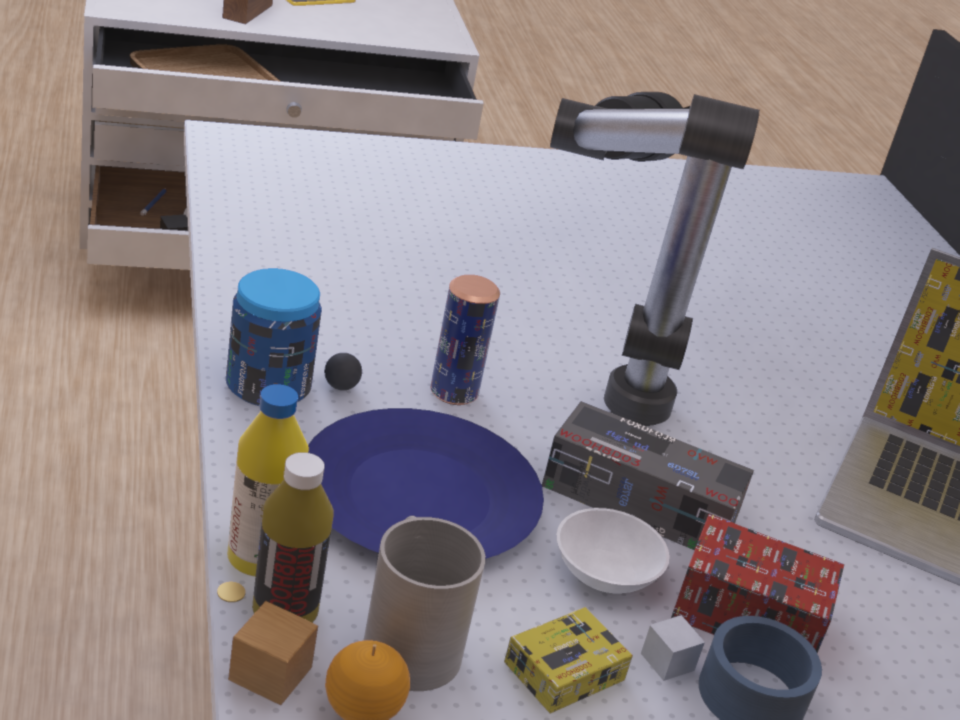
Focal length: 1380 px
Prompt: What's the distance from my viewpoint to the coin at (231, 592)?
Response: 1.17 meters.

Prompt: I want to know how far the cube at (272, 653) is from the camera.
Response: 1.05 meters.

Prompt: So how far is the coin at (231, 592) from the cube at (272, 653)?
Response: 0.13 meters.

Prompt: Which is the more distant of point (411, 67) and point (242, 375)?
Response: Point (411, 67).

